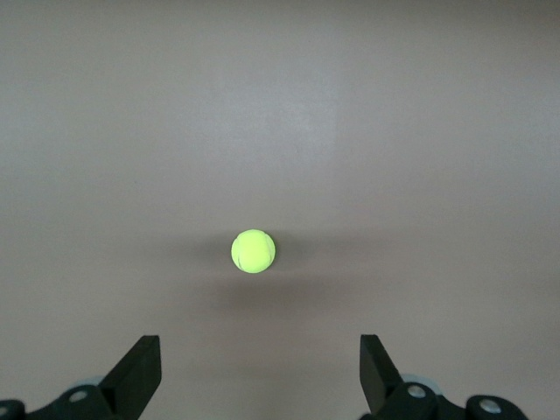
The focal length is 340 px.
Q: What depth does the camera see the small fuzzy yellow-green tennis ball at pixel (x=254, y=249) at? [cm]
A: The depth of the small fuzzy yellow-green tennis ball at pixel (x=254, y=249) is 47.4 centimetres.
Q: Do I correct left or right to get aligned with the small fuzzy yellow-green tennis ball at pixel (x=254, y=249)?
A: Relative to the end effector, the small fuzzy yellow-green tennis ball at pixel (x=254, y=249) falls on the left.
